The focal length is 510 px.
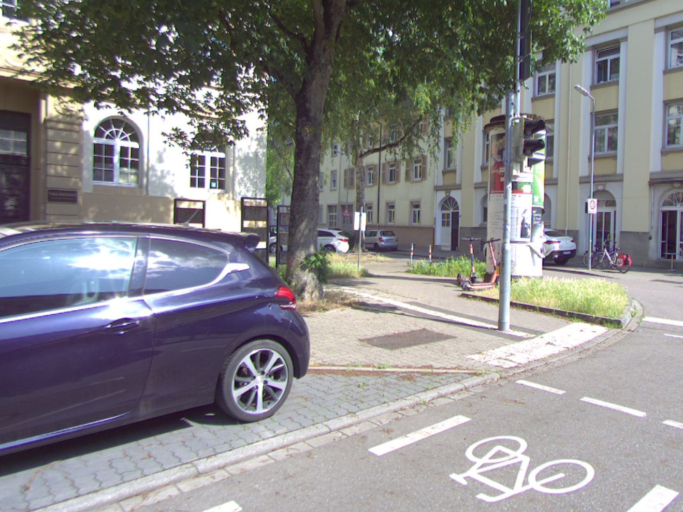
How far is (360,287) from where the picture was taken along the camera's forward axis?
37.1ft

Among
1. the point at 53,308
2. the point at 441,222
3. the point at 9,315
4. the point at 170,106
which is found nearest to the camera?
the point at 53,308

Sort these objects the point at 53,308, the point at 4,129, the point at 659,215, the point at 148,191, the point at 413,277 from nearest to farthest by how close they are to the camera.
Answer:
the point at 53,308, the point at 413,277, the point at 4,129, the point at 148,191, the point at 659,215

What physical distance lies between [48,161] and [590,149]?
2335cm

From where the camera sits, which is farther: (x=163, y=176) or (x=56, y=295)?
(x=163, y=176)

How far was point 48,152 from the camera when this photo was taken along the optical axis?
1667 centimetres

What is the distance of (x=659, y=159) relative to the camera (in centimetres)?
2219

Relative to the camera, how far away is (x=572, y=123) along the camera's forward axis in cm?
2552

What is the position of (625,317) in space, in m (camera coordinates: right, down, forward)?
(4.62, 0.97, 8.05)

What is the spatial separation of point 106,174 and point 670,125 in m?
23.6

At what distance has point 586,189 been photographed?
25187mm

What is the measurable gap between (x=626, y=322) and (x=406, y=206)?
1199 inches

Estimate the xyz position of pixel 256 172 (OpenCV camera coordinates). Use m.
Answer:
(-3.47, -3.31, 21.38)

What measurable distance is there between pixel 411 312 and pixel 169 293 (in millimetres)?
5518

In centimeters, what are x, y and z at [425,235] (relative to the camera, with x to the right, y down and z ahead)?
(603, -139, 3604)

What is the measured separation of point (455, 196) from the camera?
3299 cm

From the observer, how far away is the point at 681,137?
23180mm

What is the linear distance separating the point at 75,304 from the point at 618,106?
2658 centimetres

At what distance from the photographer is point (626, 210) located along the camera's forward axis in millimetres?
23399

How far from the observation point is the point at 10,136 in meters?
16.8

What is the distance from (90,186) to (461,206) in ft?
71.5

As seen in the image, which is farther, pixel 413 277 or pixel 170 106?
pixel 413 277

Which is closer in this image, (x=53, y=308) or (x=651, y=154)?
(x=53, y=308)
